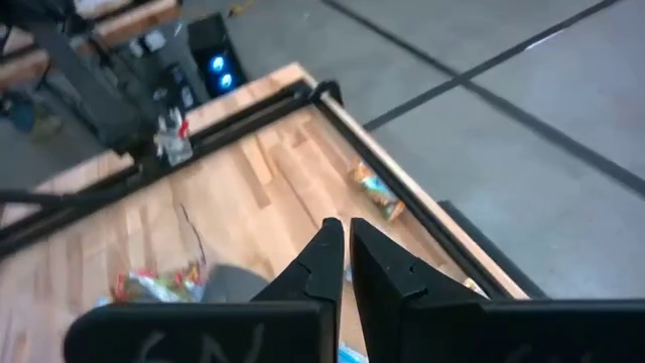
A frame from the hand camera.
Query: Where along the depth axis is pixel <388, 88>, counting from the camera?
Result: roughly 208.1 cm
Query: Which is nearest the camera out of pixel <241, 30> and pixel <595, 280>?
Result: pixel <595, 280>
Query: Please compute the straight-line distance between pixel <388, 88> and pixel <241, 30>.
Result: roughly 175.8 cm
Query: How far does pixel <263, 67> lie from the point of view of this shot?
Result: roughly 257.8 cm
